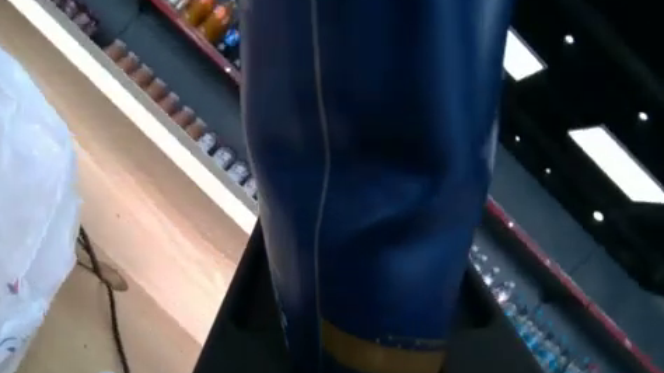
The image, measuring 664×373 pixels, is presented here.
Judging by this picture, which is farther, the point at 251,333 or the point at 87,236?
the point at 87,236

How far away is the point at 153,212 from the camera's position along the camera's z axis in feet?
1.777

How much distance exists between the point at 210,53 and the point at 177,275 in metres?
1.486

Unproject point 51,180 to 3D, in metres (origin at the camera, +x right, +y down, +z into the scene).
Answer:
(-0.227, -0.005, 0.353)

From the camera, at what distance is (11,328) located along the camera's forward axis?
0.889 feet

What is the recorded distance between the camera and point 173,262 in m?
0.546

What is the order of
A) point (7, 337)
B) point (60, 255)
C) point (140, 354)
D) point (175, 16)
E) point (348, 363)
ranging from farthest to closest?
point (175, 16) > point (140, 354) > point (60, 255) > point (7, 337) > point (348, 363)

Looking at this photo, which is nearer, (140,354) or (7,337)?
(7,337)

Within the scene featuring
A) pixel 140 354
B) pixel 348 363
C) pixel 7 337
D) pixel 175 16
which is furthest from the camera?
pixel 175 16

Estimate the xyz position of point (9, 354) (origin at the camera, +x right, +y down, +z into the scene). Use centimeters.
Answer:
(-20.2, 10.5, 26.7)

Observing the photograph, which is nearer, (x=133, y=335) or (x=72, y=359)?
(x=72, y=359)

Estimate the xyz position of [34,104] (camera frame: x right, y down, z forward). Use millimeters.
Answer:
(-240, -66, 353)

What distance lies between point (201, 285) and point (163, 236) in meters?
0.076

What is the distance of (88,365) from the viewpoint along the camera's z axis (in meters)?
0.369

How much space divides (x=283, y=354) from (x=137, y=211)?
522mm

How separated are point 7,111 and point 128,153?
0.624ft

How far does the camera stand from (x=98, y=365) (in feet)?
1.243

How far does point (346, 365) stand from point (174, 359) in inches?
19.02

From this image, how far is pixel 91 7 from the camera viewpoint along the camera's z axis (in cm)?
178.7

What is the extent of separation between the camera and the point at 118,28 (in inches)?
71.21

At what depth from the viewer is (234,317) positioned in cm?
7.8

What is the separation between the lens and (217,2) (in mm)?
1881

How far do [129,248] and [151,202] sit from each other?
0.211ft
